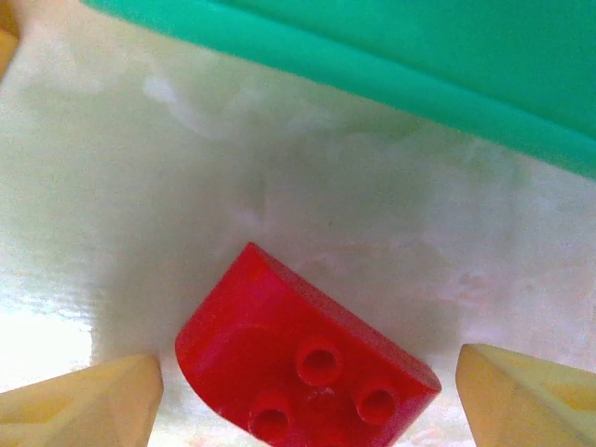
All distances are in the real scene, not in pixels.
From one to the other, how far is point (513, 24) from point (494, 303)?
7.6cm

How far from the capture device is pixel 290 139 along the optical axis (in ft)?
0.284

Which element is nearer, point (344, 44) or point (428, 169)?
point (344, 44)

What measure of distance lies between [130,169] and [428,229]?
2.96 inches

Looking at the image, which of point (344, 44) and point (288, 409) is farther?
point (288, 409)

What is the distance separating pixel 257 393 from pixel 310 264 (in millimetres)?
32

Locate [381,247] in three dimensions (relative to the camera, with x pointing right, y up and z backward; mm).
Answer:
(21, -6, -94)

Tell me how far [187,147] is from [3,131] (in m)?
0.041

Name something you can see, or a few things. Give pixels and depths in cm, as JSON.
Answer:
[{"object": "green bin", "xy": [419, 56], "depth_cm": 5.2}, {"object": "red curved brick", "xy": [302, 369], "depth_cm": 7.4}, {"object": "table", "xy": [141, 186], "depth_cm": 8.6}]

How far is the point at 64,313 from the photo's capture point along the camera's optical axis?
0.090 m

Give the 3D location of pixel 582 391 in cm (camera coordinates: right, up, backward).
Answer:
(5.5, -3.2, -7.0)

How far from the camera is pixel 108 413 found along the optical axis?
0.071 metres

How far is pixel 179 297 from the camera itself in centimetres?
9.2

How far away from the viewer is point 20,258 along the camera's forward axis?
0.283 feet

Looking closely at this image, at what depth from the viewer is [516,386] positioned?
0.068 m

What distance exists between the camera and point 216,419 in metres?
0.099

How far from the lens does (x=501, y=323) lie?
0.333ft
